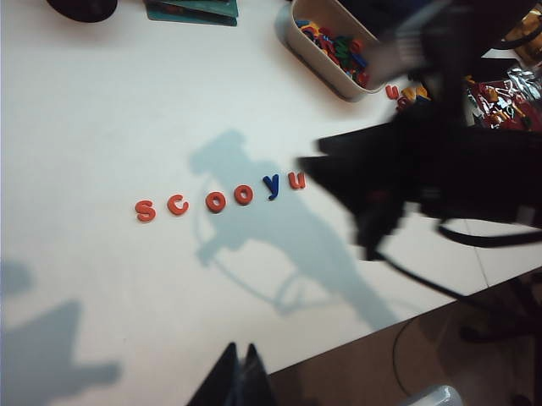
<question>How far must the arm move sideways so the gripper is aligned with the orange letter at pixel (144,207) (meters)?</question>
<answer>left: 0.146 meters</answer>
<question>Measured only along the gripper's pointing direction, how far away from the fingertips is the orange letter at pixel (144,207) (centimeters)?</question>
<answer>31.4 centimeters</answer>
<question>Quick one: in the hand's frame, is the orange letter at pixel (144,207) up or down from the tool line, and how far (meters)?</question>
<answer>down: 0.136 meters</answer>
